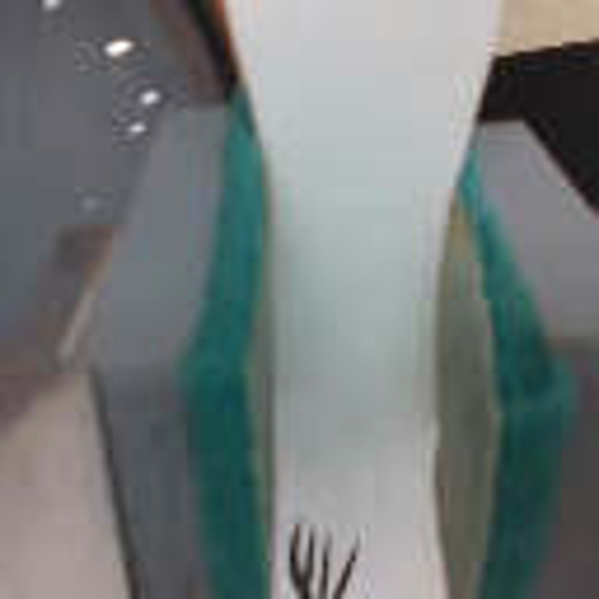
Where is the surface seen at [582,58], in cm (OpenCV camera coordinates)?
(9.9, -6.5, 20.1)

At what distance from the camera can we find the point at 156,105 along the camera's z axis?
19.2 cm

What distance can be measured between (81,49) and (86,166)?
0.03 m

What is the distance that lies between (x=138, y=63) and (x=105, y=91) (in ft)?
0.04

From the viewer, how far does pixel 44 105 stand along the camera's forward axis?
0.638ft

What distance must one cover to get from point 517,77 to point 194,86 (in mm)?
112

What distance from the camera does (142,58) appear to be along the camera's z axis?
0.19 m

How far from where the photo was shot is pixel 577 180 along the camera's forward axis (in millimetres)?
213

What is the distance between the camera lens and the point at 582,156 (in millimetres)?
211

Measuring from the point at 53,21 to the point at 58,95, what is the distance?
18 millimetres

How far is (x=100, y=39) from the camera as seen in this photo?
18.9 centimetres

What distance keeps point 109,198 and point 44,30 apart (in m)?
0.04

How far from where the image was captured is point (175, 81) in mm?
188

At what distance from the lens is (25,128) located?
19.6cm

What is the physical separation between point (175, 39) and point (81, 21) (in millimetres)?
33

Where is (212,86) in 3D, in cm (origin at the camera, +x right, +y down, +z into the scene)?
(-2.7, -5.1, 17.9)

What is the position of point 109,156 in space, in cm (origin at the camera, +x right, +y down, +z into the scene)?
(-6.5, -3.9, 19.9)

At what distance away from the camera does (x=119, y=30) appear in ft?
0.62
